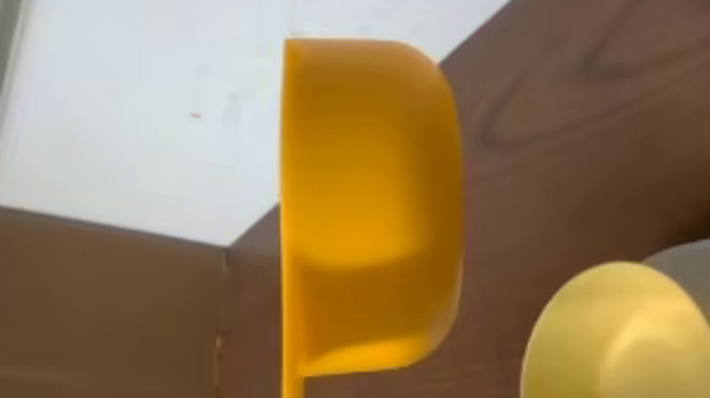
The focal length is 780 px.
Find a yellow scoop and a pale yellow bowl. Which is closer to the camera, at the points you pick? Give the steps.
Yellow scoop: at (370, 113), depth: about 11.6 cm
Pale yellow bowl: at (641, 368), depth: about 39.1 cm
Comparison: 11.6 < 39.1
Closer: yellow scoop
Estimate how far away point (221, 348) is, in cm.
110.8
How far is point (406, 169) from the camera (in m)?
0.11
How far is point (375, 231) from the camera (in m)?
0.11
